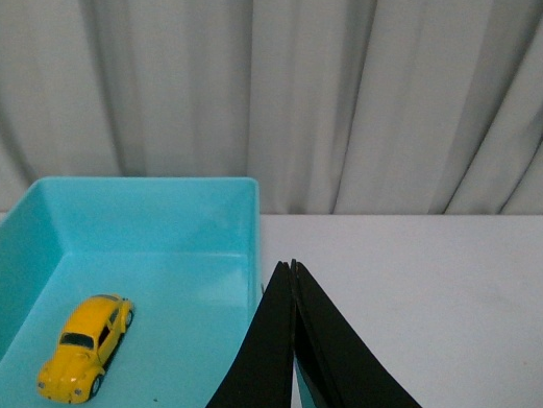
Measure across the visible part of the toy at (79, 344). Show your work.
Real size ~ 4.6 cm
Endpoints: (61, 335), (109, 360)
Size in the image = sqrt((109 - 61)**2 + (360 - 335)**2) = 54 px
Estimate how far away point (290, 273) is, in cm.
9.1
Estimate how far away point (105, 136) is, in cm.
48.6
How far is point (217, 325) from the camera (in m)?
0.406
